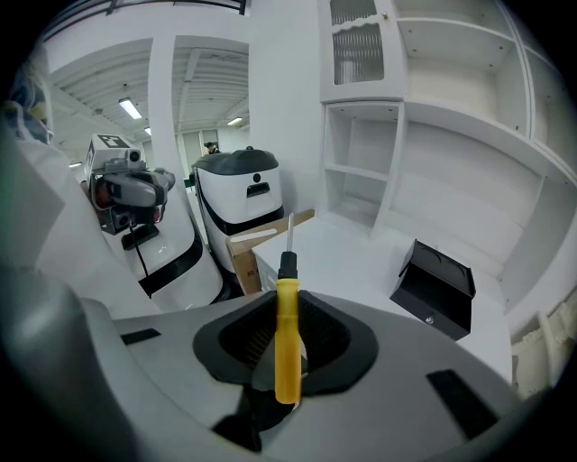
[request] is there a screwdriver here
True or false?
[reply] true
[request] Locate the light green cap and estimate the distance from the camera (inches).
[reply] no light green cap in view
